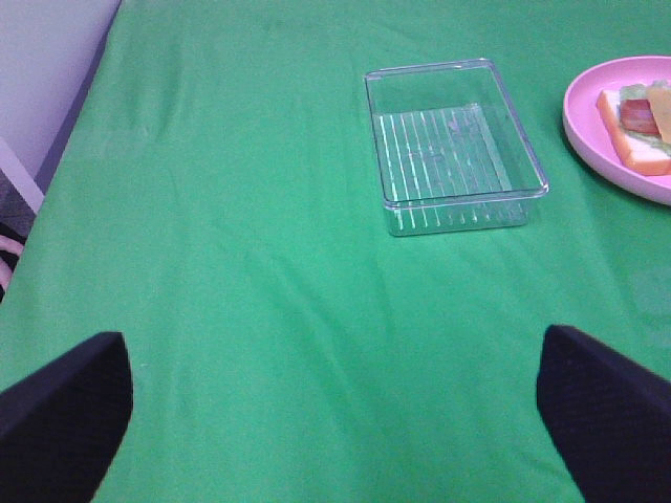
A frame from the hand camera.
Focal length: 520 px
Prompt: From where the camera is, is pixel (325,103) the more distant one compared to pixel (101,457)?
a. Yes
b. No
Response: a.

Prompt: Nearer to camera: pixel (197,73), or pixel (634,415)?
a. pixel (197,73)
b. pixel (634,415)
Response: b.

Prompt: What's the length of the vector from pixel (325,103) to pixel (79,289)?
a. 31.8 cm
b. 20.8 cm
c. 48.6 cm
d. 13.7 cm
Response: a.

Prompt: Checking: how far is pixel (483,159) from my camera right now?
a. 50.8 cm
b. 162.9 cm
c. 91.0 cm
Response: a.

